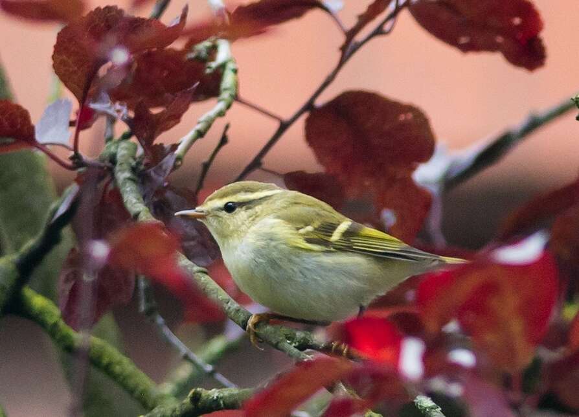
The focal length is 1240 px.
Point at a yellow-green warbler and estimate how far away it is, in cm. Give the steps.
Pixel: (304, 253)
Endpoints: (175, 214), (461, 261)
Span in pixels = sqrt((461 - 175)^2 + (261 - 214)^2) = 290 px
True span ≈ 10.4 cm
Distance = focal length * true span / span in pixels = 1240 * 10.4 / 290 = 44.5 cm
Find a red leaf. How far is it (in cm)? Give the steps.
Pixel: (375, 152)
Endpoints: (334, 99), (425, 215)
Span in pixels = sqrt((425 - 334)^2 + (215 - 99)^2) = 147 px
True span ≈ 4.6 cm
Distance = focal length * true span / span in pixels = 1240 * 4.6 / 147 = 38.8 cm
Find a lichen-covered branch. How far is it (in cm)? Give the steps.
Pixel: (200, 273)
Endpoints: (114, 168), (297, 359)
Span in pixels = sqrt((297 - 114)^2 + (359 - 168)^2) = 265 px
True span ≈ 7.5 cm
Distance = focal length * true span / span in pixels = 1240 * 7.5 / 265 = 35.1 cm
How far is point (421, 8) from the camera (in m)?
0.376
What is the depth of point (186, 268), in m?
0.354
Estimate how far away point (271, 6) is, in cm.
36.9
